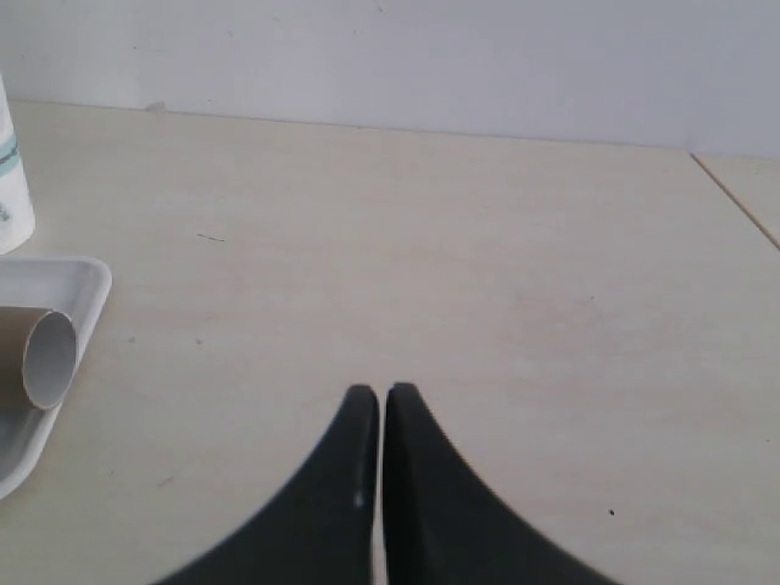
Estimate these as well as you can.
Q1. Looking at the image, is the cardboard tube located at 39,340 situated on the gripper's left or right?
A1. I'm going with left.

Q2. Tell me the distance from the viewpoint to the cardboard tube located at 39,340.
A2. It's about 0.308 metres away.

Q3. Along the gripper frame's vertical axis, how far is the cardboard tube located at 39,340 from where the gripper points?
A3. You'd move 0.070 metres down.

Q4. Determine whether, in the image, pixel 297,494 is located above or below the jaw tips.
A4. Pixel 297,494 appears below the jaw tips in the image.

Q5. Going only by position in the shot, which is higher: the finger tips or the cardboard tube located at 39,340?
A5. In the shot, the cardboard tube located at 39,340 appears higher than the finger tips.

